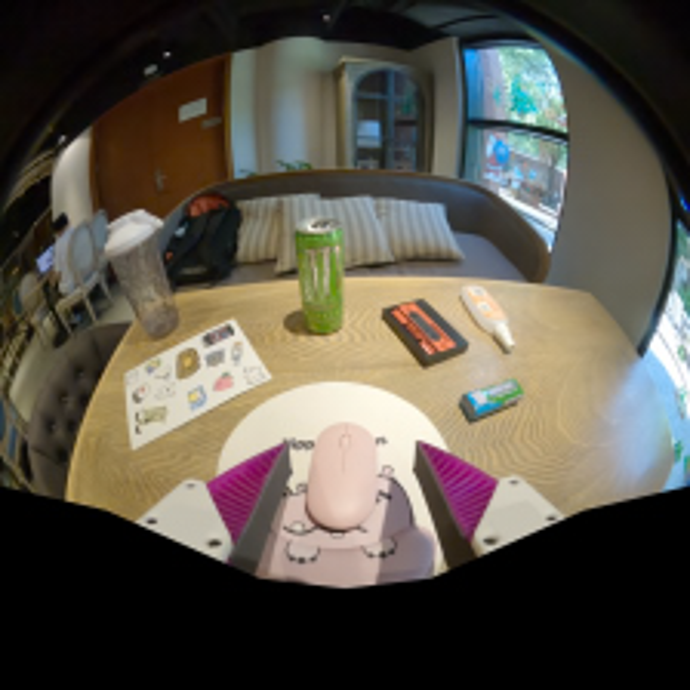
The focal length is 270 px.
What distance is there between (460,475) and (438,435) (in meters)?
0.159

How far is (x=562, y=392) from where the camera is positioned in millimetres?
286

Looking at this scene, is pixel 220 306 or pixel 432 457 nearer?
pixel 432 457

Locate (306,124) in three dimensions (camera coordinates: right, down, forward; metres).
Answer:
(-0.374, -2.102, 1.908)

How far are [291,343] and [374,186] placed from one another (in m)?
1.180

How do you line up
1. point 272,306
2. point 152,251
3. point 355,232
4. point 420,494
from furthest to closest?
point 355,232
point 272,306
point 152,251
point 420,494

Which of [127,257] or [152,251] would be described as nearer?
[127,257]

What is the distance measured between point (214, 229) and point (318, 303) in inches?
39.47

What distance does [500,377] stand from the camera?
1.032 ft

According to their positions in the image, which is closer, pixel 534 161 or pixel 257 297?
pixel 257 297

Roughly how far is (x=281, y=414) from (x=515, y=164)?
2030mm

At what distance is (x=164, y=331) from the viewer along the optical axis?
375 millimetres

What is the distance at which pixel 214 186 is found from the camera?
1.212m

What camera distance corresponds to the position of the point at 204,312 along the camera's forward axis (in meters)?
0.429

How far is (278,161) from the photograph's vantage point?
1.986m

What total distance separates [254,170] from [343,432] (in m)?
2.822

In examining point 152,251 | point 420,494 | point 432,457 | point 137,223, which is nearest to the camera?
point 432,457

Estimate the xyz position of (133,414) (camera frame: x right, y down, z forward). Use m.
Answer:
(-0.285, 0.095, 0.268)

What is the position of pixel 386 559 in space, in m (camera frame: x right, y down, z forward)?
(0.032, 0.167, 0.157)

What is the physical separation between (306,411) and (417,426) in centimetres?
11.9

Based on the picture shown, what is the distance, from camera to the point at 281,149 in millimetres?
2023

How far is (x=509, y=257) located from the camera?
3.488 ft

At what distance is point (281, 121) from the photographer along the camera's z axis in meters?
1.826
